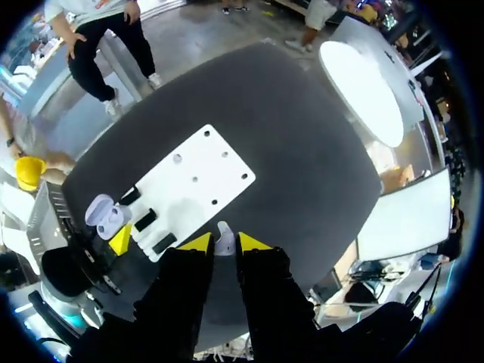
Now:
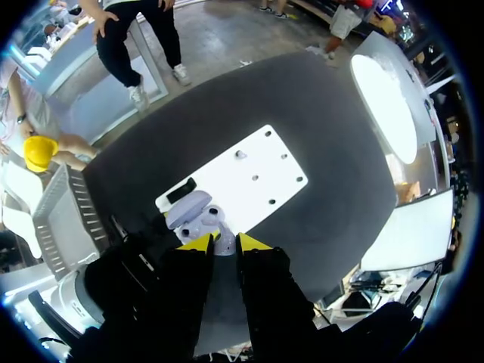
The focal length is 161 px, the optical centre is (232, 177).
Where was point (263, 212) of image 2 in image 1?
[207, 213]
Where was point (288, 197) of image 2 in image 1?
[233, 196]
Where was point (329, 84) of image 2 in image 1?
[285, 72]
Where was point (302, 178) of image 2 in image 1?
[247, 174]
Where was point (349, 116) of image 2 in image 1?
[309, 103]
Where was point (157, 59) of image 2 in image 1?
[134, 70]
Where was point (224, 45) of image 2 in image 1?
[198, 49]
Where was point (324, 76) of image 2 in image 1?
[279, 64]
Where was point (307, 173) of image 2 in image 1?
[254, 169]
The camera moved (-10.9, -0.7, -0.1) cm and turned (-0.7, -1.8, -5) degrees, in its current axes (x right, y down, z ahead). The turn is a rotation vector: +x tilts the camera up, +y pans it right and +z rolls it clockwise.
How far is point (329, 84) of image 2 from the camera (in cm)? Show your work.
Match in image 1: (285, 72)
Lens distortion: too large to triangulate
Depth by eye ~ 36.8 cm
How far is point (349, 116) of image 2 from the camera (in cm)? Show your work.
Match in image 1: (309, 103)
Lens distortion: too large to triangulate
Depth by eye ~ 35.8 cm
